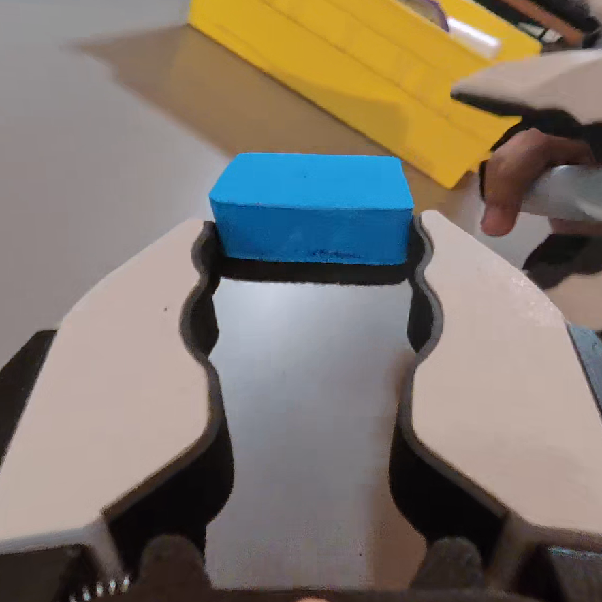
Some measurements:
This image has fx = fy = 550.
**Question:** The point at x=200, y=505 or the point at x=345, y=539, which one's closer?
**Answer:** The point at x=200, y=505.

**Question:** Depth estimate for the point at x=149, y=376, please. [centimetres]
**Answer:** 8.4 centimeters.

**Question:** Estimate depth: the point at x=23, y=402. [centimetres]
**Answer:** 8.1 centimeters.

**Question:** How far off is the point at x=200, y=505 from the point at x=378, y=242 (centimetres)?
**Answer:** 7.6 centimeters.

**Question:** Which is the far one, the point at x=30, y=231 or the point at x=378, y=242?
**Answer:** The point at x=30, y=231.

